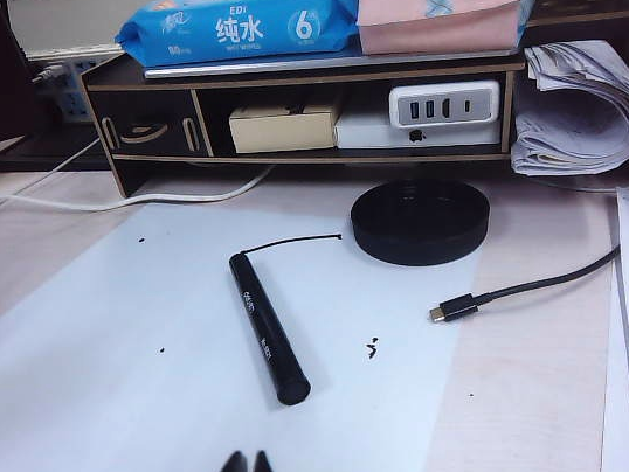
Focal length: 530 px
hey which is further back, the marker located at (268, 341) or the black round lid located at (420, 222) black round lid
How far is pixel (320, 411) away from pixel (318, 431)? Answer in m. Digits only. 0.012
What's the depth of pixel (150, 452) in this frame? Answer in m. Digits only. 0.264
